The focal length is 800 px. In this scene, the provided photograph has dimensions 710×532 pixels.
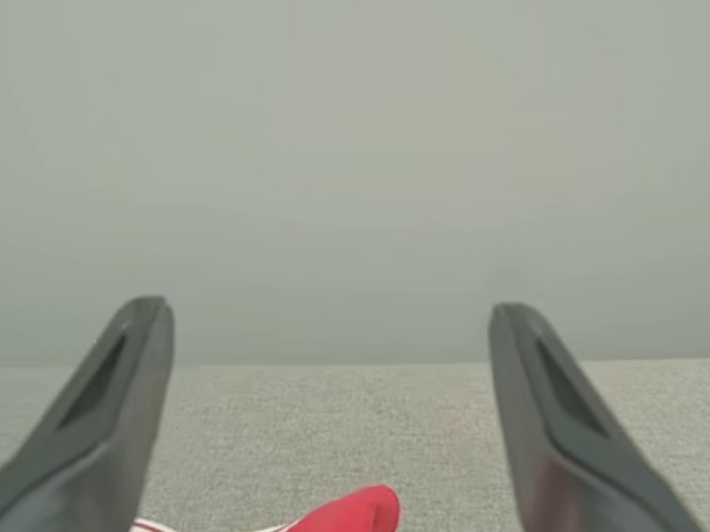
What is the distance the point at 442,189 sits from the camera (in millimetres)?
612

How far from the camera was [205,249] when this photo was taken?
0.665 m

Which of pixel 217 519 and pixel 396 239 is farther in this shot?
pixel 396 239

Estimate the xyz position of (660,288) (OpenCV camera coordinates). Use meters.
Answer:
(0.230, 0.017, 0.623)

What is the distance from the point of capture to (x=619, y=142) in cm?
57.9

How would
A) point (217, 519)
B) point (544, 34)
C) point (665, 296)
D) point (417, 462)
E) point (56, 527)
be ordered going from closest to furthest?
1. point (56, 527)
2. point (217, 519)
3. point (417, 462)
4. point (544, 34)
5. point (665, 296)

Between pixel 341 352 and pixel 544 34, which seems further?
pixel 341 352

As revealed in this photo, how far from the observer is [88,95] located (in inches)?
24.32

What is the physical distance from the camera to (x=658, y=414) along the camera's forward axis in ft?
1.317

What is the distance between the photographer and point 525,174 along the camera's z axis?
1.964 ft

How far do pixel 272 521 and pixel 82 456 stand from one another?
26.7cm

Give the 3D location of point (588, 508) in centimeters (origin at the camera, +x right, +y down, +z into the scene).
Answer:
(2.2, 2.3, 7.8)

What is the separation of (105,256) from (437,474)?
42.2 cm

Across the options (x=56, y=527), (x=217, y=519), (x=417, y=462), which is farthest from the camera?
(x=417, y=462)

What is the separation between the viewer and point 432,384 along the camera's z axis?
0.448 m

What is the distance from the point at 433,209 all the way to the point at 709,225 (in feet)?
0.652

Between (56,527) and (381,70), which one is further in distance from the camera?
(381,70)

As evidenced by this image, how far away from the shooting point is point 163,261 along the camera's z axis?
0.675 meters

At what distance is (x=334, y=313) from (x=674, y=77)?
0.313 m

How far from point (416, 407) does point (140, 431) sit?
13.41 inches

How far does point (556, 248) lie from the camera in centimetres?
62.0

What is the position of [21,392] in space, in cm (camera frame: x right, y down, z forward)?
(-19.6, 7.5, 45.8)

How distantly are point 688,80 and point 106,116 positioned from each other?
0.431 metres
